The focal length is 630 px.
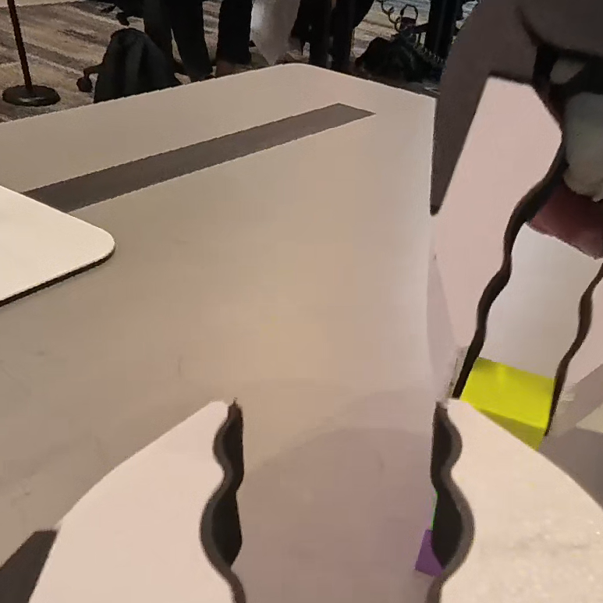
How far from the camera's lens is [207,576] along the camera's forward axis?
0.255 ft

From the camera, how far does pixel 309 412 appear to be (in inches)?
11.56

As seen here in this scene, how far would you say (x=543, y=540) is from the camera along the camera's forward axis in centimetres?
8.2

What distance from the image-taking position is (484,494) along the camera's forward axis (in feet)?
0.303

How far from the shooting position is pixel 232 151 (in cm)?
60.4

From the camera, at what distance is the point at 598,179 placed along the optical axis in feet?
0.718

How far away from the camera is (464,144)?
0.648ft

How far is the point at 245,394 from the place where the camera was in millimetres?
304
